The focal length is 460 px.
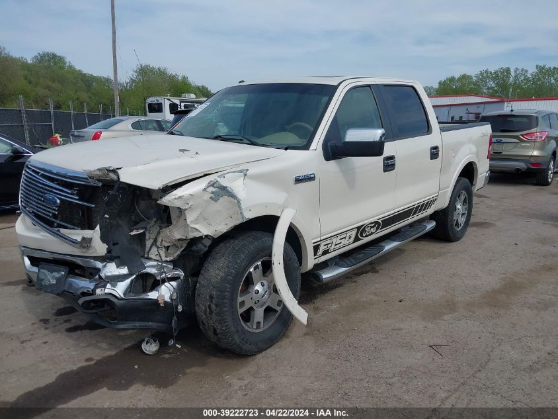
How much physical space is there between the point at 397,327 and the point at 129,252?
2.31m

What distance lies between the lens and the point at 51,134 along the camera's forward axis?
20.8 metres

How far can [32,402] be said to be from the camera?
2878 mm

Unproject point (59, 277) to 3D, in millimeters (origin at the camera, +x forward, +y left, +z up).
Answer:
(3124, 1484, -461)

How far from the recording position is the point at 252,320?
3.36m

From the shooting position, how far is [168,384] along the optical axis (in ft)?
10.1

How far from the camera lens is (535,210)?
864cm

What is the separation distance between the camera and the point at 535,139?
10919 millimetres

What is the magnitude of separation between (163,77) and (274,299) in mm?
44412

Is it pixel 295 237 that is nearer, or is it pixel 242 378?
pixel 242 378

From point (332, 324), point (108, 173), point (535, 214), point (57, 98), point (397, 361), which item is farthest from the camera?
point (57, 98)

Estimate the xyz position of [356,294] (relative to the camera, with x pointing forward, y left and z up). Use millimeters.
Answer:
(4626, -778, -854)

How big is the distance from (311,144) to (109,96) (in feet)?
185

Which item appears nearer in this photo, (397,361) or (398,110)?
(397,361)

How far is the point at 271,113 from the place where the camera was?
13.6ft

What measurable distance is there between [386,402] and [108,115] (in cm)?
2883

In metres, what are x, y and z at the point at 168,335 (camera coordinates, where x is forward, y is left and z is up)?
(3.72, 0.89, -1.02)

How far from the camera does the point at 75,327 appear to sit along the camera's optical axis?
3.85 metres

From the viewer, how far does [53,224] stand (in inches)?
127

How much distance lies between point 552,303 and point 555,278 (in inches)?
31.3

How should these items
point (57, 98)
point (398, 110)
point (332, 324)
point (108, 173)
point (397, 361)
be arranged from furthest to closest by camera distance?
point (57, 98)
point (398, 110)
point (332, 324)
point (397, 361)
point (108, 173)

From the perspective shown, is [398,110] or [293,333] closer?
[293,333]

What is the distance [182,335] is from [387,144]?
261 cm
